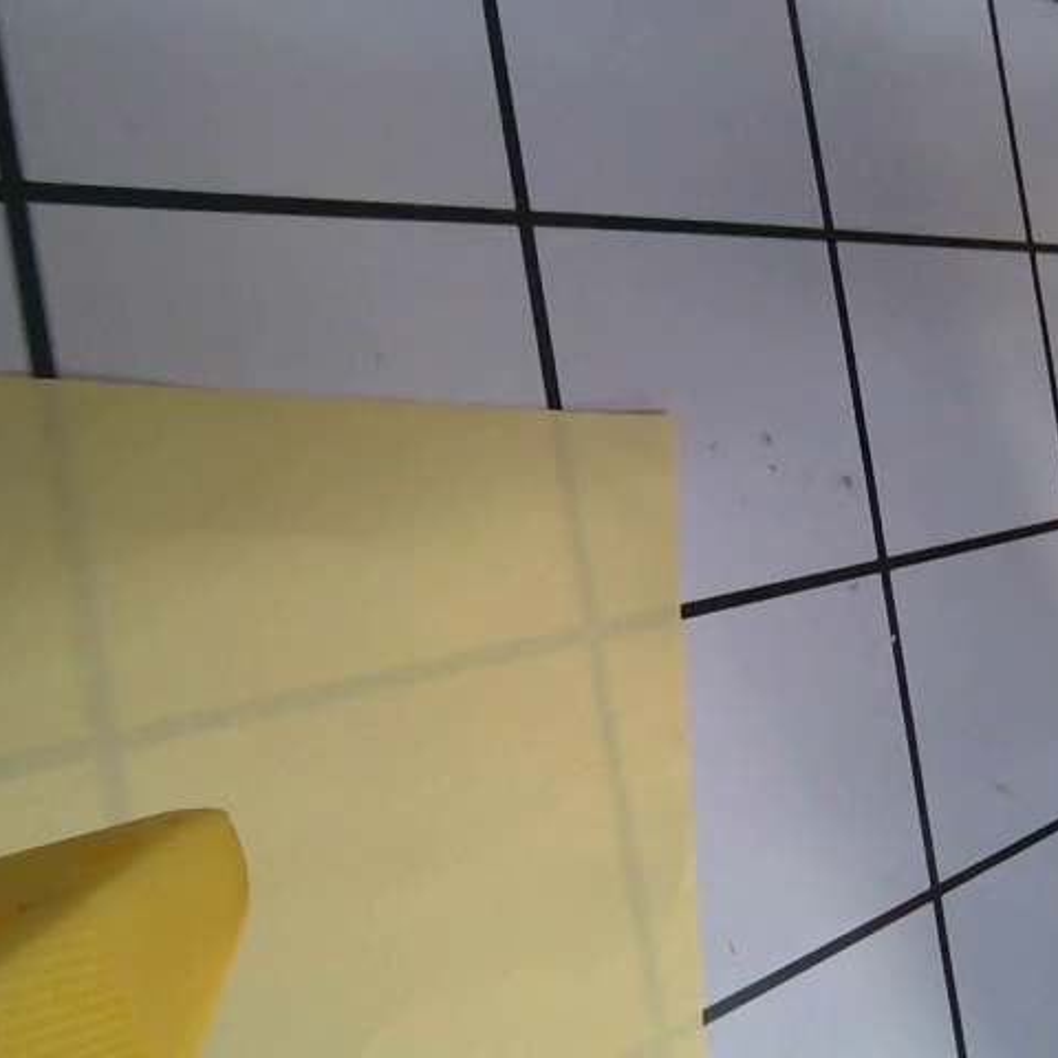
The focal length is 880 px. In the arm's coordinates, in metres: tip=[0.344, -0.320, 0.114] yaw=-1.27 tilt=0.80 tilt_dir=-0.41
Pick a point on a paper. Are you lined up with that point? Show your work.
Paper: at (309, 662)
Going straight down, the gripper lands at: (386, 747)
Gap right in the image ≈ -0.016 m
Gap up in the image ≈ 0.017 m
Image right, in the arm's axes = (cos(yaw), sin(yaw)) = (cos(-1.27), sin(-1.27)) = (0.296, -0.955)
Image up, in the arm's axes = (-sin(yaw), cos(yaw)) = (0.955, 0.296)
Move = gap right * image right + gap up * image up = -0.016 * (0.296, -0.955) + 0.017 * (0.955, 0.296) = (0.011, 0.020) m
Goal = tip + move = (0.344, -0.320) + (0.011, 0.020) = (0.355, -0.300) m
Length of the move = sqrt(0.011^2 + 0.020^2) = 0.023 m
Lined up (within 0.02 m)? 0.023 >= 0.02, so no
